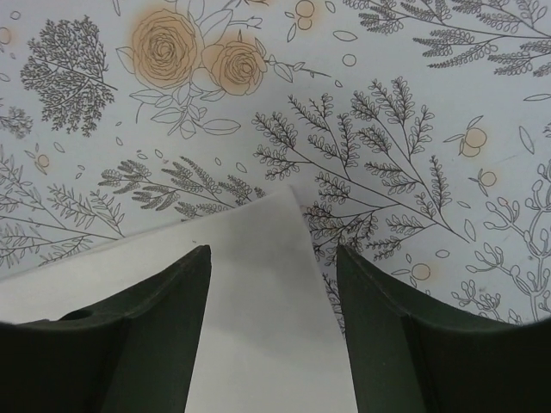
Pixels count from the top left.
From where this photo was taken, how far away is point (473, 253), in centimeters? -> Approximately 16.5 cm
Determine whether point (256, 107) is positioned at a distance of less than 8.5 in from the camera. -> Yes
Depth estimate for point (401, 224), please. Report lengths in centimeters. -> Approximately 16.9 cm
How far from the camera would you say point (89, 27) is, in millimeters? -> Approximately 180 mm
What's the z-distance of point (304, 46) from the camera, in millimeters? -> Approximately 163 mm
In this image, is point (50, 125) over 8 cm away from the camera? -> Yes
